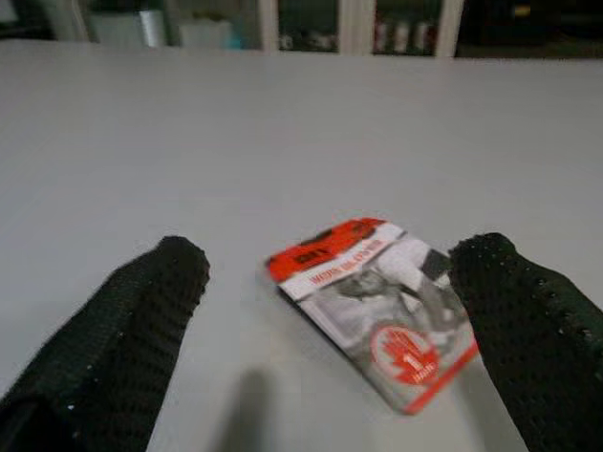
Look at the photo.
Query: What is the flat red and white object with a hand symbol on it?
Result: A work gloves packet or card
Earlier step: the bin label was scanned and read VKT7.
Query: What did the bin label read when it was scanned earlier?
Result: VKT7
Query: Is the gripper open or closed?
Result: Open
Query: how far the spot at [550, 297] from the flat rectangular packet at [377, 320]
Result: 3.4 in
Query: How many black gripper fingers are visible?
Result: Two
